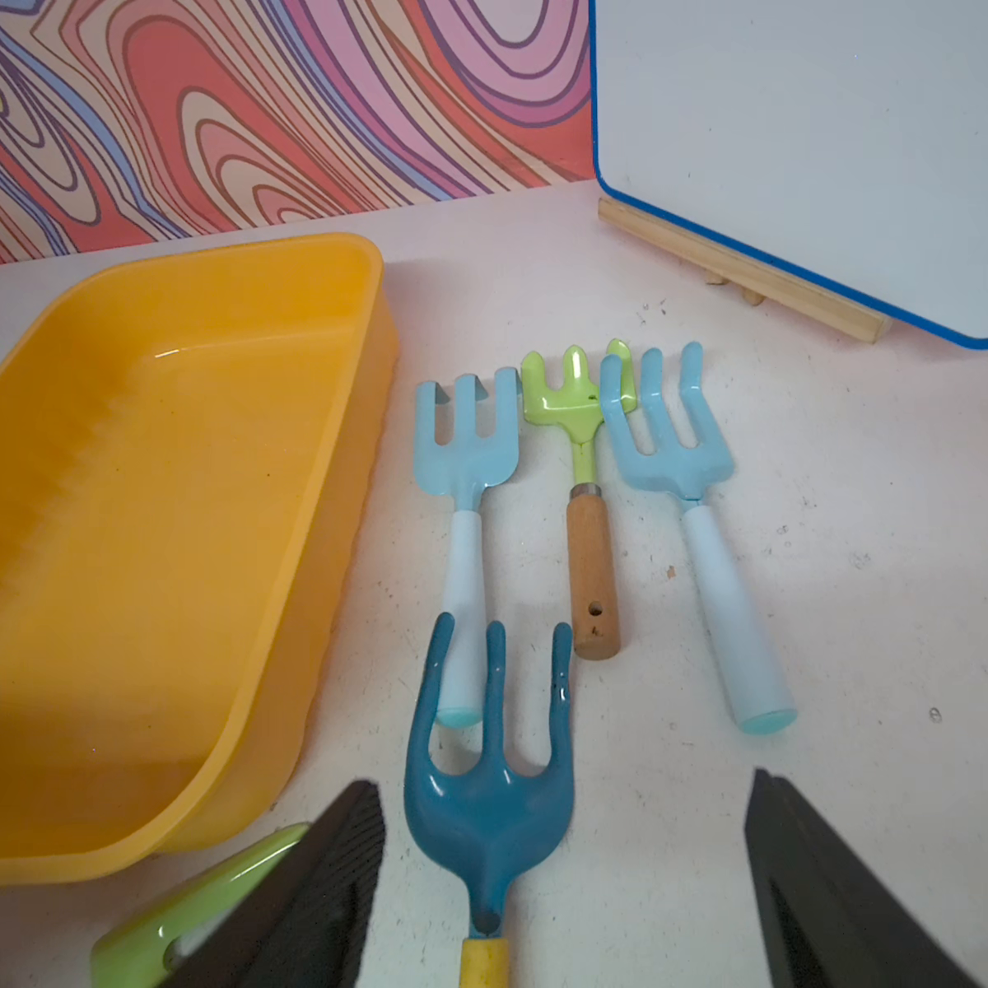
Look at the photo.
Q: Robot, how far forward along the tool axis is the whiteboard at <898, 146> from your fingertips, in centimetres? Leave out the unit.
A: 24.5
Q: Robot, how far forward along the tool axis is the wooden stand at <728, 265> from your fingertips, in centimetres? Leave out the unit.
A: 32.1
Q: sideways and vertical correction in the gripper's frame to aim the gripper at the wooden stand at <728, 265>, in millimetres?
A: 97 right, then 51 up
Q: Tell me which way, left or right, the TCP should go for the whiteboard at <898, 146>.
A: right
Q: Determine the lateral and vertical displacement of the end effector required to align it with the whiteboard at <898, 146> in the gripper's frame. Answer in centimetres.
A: 15.4 right, then 10.8 up
